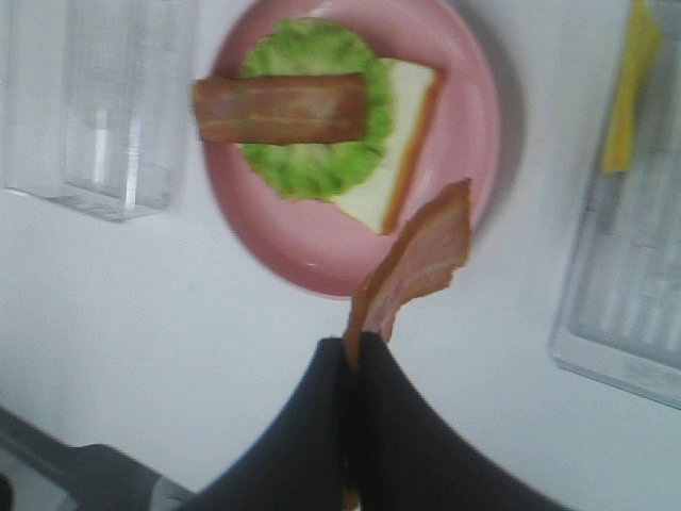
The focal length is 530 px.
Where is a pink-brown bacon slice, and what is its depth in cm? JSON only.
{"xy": [280, 111], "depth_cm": 34.7}
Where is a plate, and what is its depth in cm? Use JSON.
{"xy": [311, 244], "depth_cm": 37.6}
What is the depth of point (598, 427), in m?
0.32
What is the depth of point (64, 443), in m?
0.51
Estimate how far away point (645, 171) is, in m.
0.30
